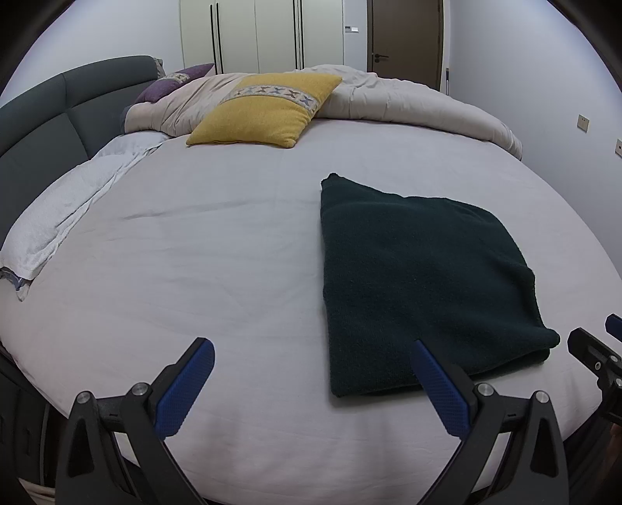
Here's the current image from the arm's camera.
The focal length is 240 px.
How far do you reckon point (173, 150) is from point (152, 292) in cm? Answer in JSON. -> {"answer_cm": 66.8}
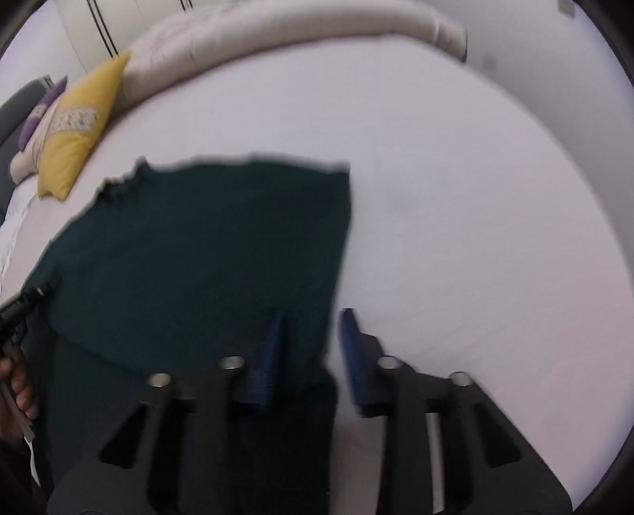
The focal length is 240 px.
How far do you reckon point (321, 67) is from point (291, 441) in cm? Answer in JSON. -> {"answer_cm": 40.7}
